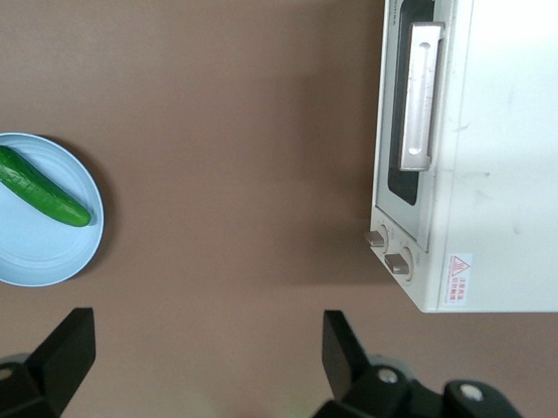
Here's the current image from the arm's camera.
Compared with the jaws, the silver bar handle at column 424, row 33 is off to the right.
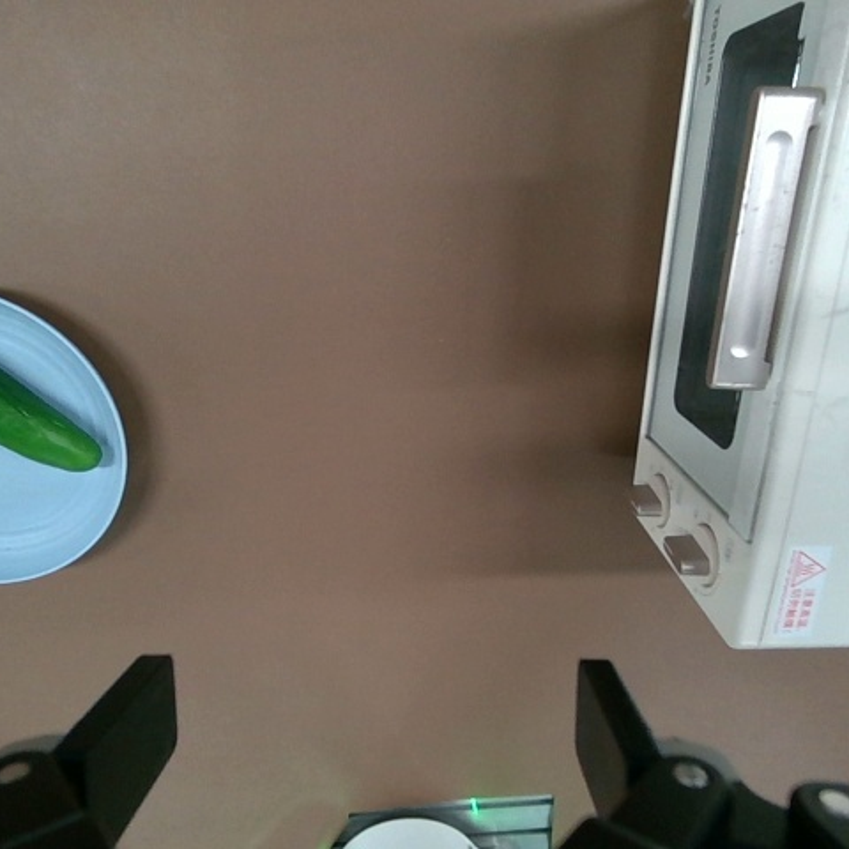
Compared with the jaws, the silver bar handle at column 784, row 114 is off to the right.
